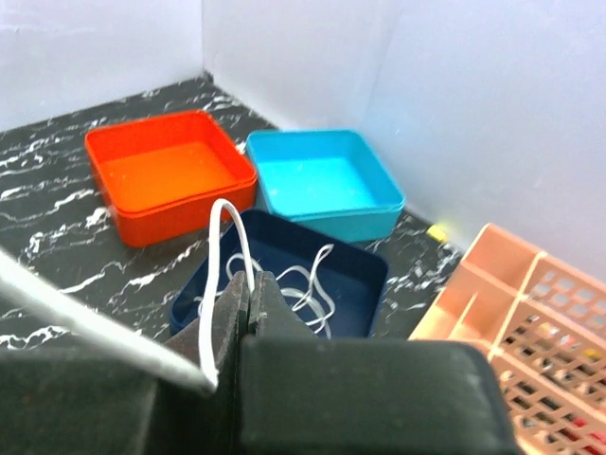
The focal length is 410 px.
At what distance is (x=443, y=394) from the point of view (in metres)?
0.032

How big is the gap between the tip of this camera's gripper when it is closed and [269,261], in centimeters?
36.1

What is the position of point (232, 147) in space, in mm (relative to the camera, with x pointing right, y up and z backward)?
(-101, 113, -577)

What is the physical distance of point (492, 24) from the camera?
0.469 meters

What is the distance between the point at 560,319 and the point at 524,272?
6.9 cm

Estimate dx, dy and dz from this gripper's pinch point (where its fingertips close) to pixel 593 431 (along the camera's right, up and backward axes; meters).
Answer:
(0.259, -0.151, -0.206)

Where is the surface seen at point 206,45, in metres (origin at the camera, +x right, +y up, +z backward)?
(-0.196, 0.368, -0.822)

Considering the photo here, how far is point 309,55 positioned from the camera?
65.9 centimetres

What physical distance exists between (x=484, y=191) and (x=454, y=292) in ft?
0.536

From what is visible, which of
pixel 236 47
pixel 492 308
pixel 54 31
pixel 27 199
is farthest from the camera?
pixel 236 47

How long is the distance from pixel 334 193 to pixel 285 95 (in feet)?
0.738

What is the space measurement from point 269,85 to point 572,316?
1.893 ft

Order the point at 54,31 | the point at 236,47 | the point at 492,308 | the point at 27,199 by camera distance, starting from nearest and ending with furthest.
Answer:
the point at 492,308, the point at 27,199, the point at 54,31, the point at 236,47

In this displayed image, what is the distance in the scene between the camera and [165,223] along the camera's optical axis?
48.8 centimetres

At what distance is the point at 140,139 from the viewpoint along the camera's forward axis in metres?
0.600

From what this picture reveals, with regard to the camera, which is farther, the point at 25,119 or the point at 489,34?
the point at 25,119

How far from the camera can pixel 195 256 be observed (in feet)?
1.631

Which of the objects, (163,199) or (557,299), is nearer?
(557,299)

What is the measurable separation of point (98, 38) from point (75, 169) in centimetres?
25.6

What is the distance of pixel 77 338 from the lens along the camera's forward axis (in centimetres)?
39.5

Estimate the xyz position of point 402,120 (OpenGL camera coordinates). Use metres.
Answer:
(0.140, 0.151, -0.595)

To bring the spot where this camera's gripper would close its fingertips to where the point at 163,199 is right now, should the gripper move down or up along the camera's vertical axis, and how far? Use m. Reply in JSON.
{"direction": "up", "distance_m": 0.058}

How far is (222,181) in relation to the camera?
60.0cm

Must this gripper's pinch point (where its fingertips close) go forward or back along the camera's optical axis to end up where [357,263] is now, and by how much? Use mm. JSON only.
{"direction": "forward", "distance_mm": 341}

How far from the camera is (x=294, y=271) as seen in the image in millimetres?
503

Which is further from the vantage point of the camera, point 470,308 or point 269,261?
point 269,261

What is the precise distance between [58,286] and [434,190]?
1.647 feet
